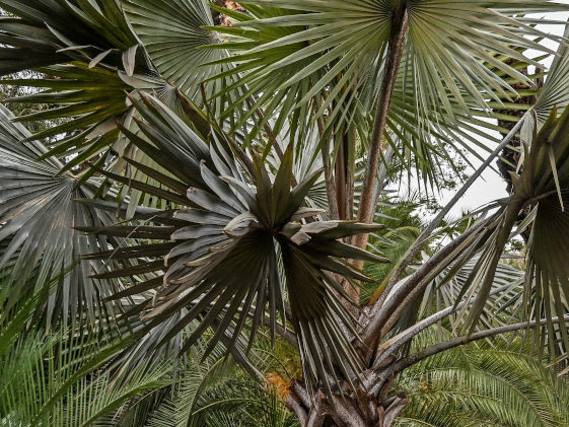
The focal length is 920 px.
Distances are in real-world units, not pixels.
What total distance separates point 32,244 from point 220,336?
1.34m

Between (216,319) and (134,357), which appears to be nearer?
(216,319)

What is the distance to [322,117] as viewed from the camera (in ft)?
17.1

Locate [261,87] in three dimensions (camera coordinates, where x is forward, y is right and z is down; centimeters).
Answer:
(417, -10, -57)

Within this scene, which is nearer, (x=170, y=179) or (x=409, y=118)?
(x=170, y=179)

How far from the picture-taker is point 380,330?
4.55m

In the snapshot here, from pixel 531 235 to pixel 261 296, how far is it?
1.11 meters

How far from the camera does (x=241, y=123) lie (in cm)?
424

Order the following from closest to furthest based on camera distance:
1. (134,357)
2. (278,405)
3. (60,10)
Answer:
(60,10)
(134,357)
(278,405)

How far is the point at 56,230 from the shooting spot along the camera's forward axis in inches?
182

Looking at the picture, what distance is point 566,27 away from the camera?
5.17m

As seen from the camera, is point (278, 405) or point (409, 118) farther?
point (278, 405)

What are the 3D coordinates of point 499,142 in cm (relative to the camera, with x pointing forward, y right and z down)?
(473, 112, -37)

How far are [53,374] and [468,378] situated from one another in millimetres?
7324

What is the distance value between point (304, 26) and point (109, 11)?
95 cm

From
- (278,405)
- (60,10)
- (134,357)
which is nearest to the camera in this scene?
(60,10)

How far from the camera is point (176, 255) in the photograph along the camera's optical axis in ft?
10.6

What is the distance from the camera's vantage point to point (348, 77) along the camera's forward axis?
3936mm

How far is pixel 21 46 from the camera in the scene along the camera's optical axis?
4260 millimetres

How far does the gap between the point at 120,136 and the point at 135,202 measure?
1.97ft

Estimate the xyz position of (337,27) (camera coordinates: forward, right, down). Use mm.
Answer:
(3882, 225, -789)

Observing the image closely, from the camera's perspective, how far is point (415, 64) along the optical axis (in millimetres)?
4126

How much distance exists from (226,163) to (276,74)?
66 cm
